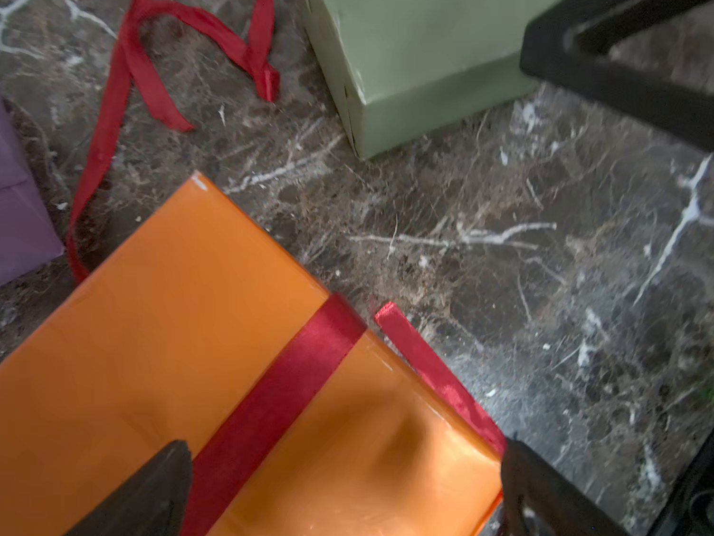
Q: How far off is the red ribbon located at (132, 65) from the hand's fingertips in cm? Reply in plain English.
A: Distance from the claw tips to the red ribbon located at (132, 65) is estimated at 32 cm.
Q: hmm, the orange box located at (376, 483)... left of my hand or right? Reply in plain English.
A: Relative to the gripper, the orange box is on the right.
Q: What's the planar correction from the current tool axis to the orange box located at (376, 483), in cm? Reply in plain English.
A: The in-plane displacement from the gripper axis to the orange box located at (376, 483) amounts to 1 cm to the right and 3 cm down.
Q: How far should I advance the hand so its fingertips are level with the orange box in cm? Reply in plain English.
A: The fingertips would draw level with the orange box after a forward move of 1 cm.
